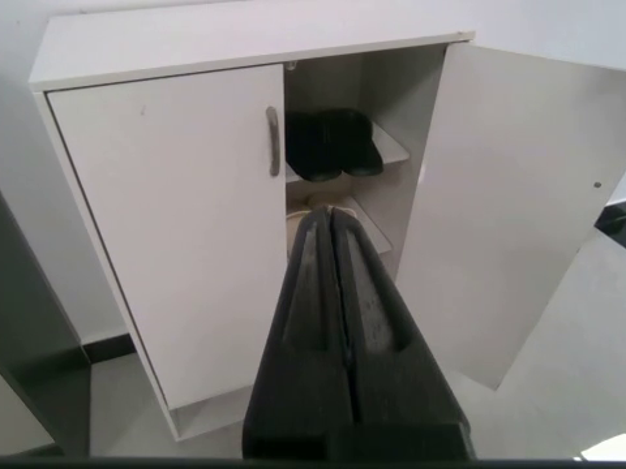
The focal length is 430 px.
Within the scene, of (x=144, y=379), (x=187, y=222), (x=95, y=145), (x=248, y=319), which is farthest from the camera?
(x=144, y=379)

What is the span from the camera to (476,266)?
0.760 metres

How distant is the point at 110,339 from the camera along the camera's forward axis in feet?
3.308

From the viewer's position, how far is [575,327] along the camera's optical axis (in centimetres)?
121.2

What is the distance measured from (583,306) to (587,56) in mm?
661

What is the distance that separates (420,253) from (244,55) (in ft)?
1.621

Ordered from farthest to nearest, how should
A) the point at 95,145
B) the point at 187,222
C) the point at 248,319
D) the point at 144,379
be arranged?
the point at 144,379 > the point at 248,319 > the point at 187,222 > the point at 95,145

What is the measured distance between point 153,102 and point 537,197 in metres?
0.554

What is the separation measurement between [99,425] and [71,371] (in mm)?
146

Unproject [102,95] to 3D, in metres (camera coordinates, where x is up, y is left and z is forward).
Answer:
(0.150, 0.228, 0.449)

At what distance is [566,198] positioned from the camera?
2.059 feet

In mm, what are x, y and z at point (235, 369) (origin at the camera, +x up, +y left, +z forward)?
(-263, 152, 812)

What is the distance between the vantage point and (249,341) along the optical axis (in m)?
0.775

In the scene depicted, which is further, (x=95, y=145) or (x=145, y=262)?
(x=145, y=262)

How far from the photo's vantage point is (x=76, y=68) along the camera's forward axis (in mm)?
449

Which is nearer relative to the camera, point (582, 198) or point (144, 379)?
point (582, 198)

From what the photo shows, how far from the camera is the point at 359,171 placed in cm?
70.1

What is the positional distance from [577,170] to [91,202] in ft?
2.128

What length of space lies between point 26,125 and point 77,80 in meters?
0.342

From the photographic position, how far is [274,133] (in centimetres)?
54.7

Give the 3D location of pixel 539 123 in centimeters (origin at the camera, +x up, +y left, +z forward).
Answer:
(15.3, -31.0, 59.7)

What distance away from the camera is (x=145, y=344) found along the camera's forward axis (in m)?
0.689

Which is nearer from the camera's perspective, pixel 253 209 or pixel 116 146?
pixel 116 146
